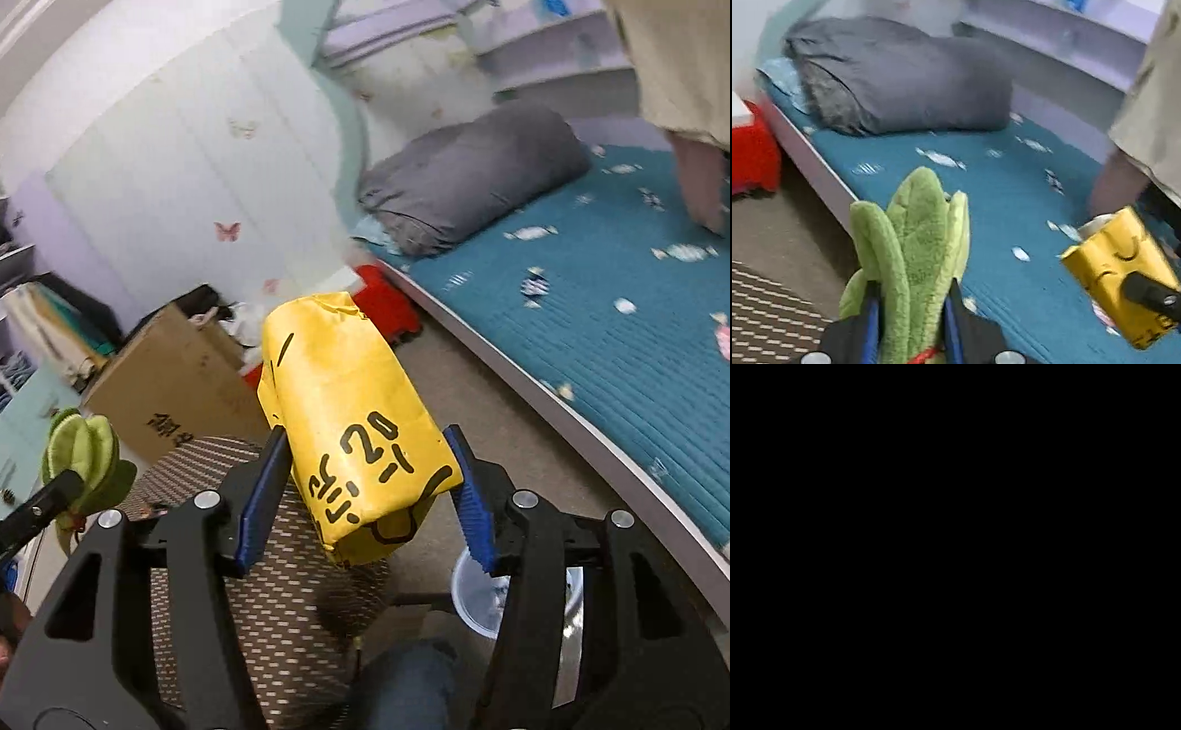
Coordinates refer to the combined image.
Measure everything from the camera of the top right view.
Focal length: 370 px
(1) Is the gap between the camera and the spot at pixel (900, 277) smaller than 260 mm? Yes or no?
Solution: Yes
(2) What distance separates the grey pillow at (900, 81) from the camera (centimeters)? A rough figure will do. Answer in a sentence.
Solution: Seen from the camera, the grey pillow at (900, 81) lies at a depth of 124 cm.
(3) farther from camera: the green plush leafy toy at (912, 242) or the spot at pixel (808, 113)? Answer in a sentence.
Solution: Comparing how far the green plush leafy toy at (912, 242) and the spot at pixel (808, 113) are from the camera, the farther is the spot at pixel (808, 113).
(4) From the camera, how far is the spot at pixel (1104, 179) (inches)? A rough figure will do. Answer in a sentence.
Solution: The spot at pixel (1104, 179) is at a depth of 41 in.
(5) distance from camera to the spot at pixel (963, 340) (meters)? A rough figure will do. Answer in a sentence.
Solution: The distance between the lens and the spot at pixel (963, 340) is 0.08 m.
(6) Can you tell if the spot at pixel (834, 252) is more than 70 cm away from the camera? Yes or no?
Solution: Yes
